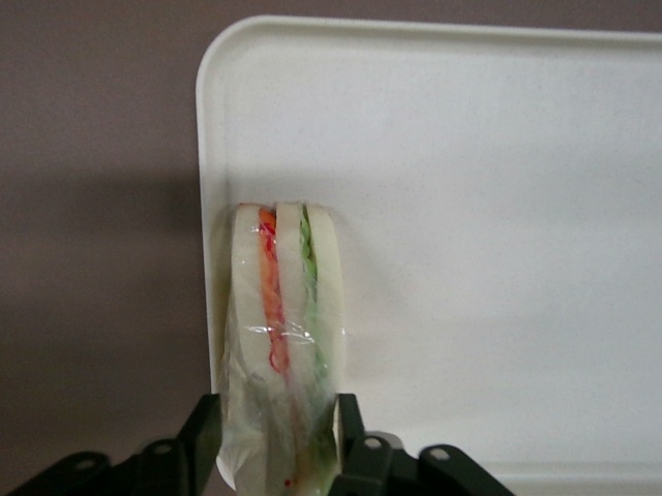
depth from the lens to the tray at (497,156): 208 millimetres
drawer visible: no
